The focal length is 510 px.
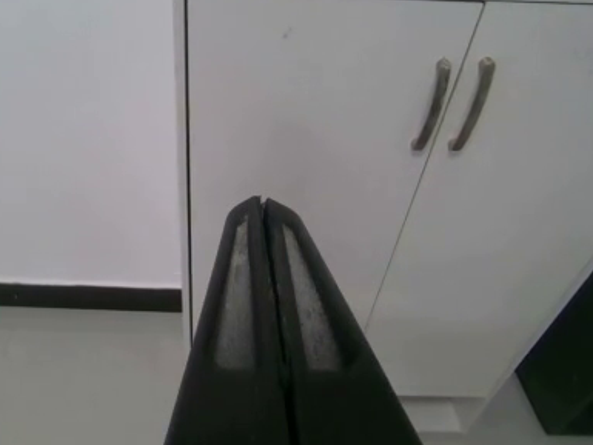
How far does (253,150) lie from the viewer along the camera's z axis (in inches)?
18.39

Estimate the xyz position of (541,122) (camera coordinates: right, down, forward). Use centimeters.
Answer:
(21.8, -9.0, 49.6)

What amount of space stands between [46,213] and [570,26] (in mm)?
762

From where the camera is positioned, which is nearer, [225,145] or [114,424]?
[225,145]

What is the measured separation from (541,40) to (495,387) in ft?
1.798

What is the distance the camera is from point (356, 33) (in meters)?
0.411

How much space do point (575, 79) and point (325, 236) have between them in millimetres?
259

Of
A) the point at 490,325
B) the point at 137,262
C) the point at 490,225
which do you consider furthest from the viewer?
the point at 137,262

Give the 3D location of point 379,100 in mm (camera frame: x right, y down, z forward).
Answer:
(70, -105, 455)

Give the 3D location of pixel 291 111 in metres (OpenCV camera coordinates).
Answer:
(-0.006, -0.096, 0.448)

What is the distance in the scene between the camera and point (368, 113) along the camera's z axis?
462 mm

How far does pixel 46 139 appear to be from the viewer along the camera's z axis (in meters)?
0.732

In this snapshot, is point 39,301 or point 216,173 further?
point 39,301

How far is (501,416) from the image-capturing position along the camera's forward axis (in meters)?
0.969

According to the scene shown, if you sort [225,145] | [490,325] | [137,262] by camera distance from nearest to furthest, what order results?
[225,145]
[490,325]
[137,262]

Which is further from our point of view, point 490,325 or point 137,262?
point 137,262

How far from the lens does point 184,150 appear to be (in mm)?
449

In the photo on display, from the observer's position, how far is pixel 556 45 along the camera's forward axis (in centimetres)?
44.7

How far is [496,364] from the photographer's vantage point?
775 mm

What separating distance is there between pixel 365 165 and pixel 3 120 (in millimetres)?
549

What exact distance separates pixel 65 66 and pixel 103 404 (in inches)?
22.51

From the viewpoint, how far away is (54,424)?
2.663 feet

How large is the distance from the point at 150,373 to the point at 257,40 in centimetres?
70.4
